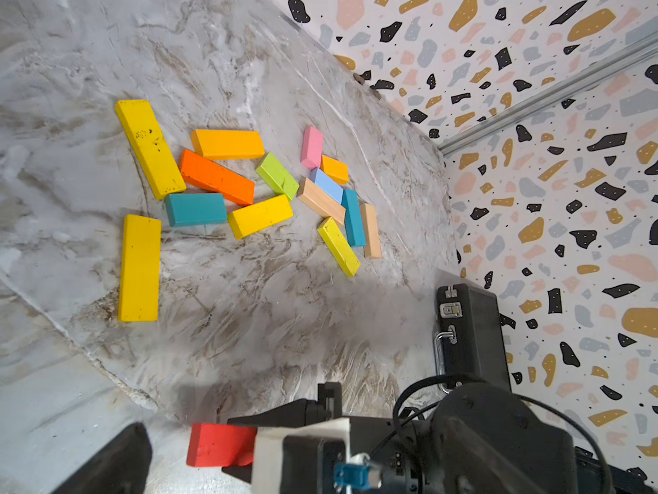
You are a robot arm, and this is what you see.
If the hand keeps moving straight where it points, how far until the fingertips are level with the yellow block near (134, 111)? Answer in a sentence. Depth-wise, along the approach, the yellow block near (134, 111) lies in front of the fingers by 26.4 centimetres.
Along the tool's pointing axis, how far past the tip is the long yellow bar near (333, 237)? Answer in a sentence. To be level with the long yellow bar near (333, 237), the gripper must still advance 35.7 centimetres.
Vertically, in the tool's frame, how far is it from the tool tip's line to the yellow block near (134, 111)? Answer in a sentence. The up/down move of the end effector in its own frame that lines it up with the yellow block near (134, 111) is 7.9 centimetres up.
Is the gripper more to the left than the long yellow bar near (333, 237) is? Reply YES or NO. YES
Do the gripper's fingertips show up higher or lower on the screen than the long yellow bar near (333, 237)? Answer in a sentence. In the image, the gripper's fingertips appear lower than the long yellow bar near (333, 237).
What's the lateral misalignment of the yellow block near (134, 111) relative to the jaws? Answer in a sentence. To be in line with the yellow block near (134, 111), the fingertips should slide 15.4 centimetres to the left.
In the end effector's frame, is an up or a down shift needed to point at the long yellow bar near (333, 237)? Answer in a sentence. In the tool frame, pointing straight at the long yellow bar near (333, 237) requires the gripper to move down.
